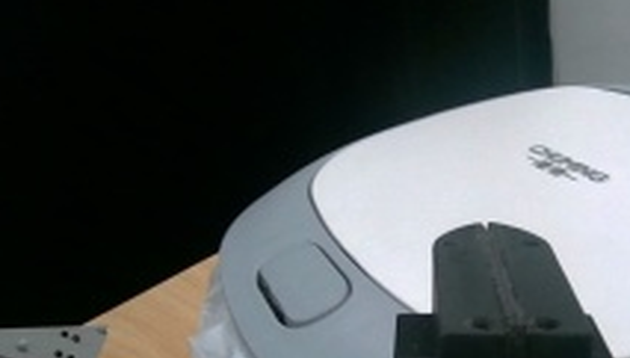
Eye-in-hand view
### How do the surface at 572,75 and the surface at 365,309 compare, which is closer to the camera? Tell me briefly.
I'd say the surface at 365,309.

### How do the surface at 374,143 and the surface at 220,303 compare, which is closer to the camera? Tell me briefly.
I'd say the surface at 220,303.

### How do the surface at 595,261 and the surface at 516,173 compare, which is closer to the camera? Tell me briefly.
I'd say the surface at 595,261.

### distance camera the surface at 270,288
Tell me briefly.
Roughly 19.0 centimetres from the viewpoint.

